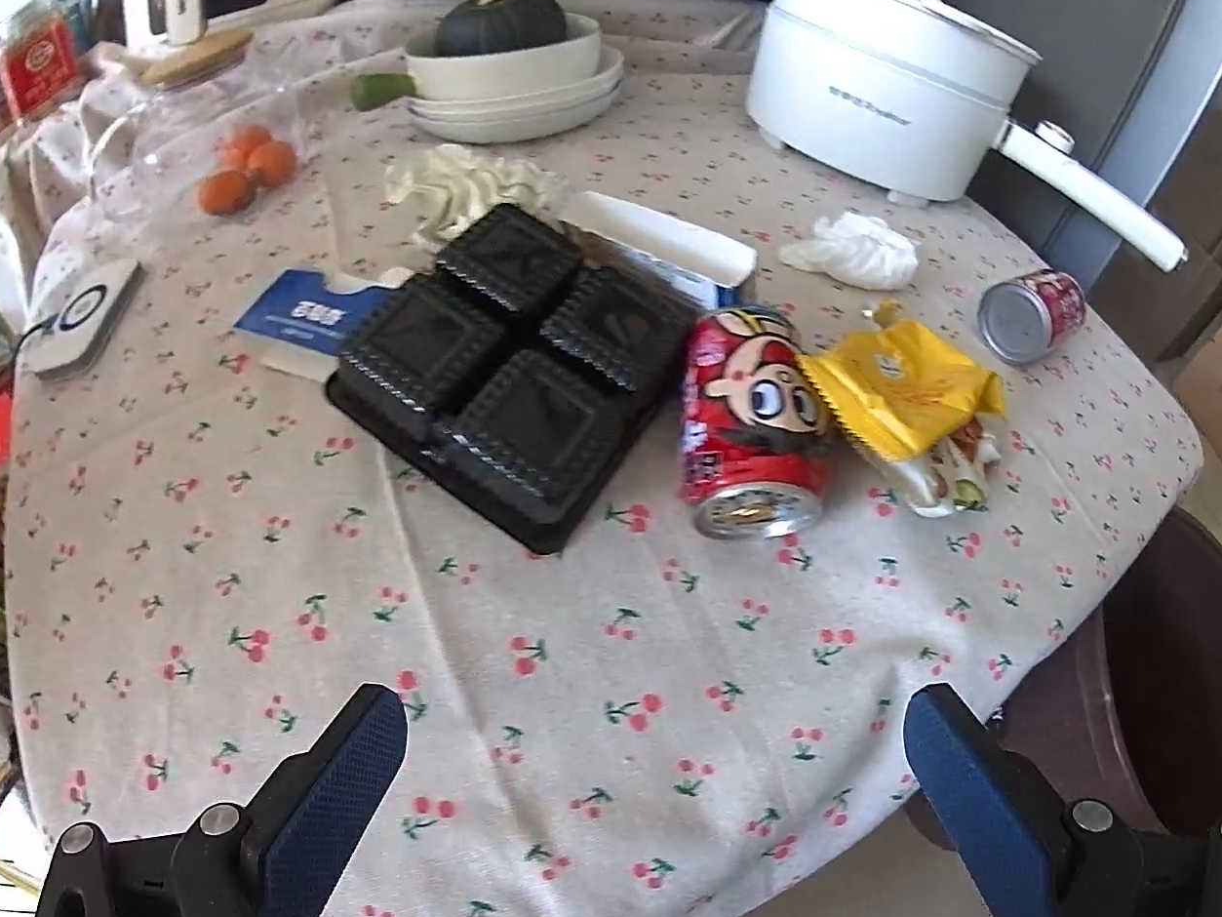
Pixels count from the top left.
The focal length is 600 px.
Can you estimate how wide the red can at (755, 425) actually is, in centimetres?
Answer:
5.4 centimetres
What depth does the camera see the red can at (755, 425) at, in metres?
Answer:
0.208 metres
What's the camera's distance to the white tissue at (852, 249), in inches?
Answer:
12.2 inches
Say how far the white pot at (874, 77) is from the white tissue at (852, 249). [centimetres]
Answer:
17.9 centimetres
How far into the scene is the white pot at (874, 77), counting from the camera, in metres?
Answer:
0.334 metres
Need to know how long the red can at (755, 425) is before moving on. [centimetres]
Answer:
9.4 centimetres
